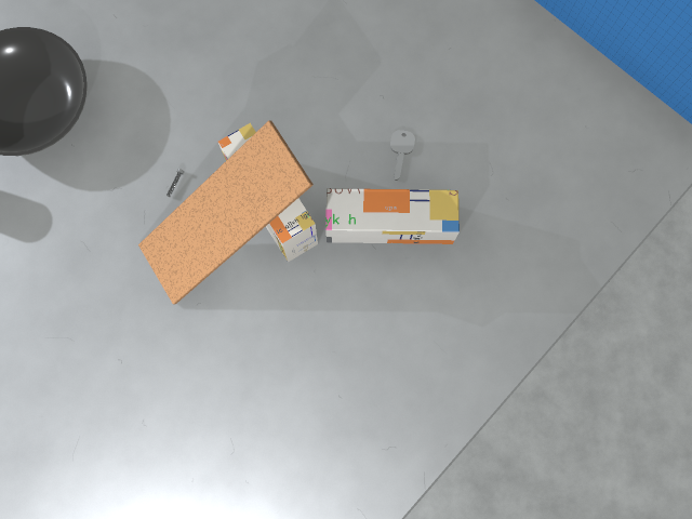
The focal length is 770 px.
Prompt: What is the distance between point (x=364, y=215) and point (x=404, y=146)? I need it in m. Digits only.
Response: 0.097

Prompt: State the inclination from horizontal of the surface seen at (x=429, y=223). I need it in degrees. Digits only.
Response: 0

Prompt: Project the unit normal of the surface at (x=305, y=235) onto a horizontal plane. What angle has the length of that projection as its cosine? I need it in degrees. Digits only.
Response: 1

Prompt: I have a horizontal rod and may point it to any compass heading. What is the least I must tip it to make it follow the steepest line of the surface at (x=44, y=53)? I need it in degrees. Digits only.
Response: 41

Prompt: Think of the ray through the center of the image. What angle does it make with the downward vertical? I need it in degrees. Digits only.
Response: 13

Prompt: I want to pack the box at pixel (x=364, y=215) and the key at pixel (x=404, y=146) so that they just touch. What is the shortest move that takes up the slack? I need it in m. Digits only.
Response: 0.023

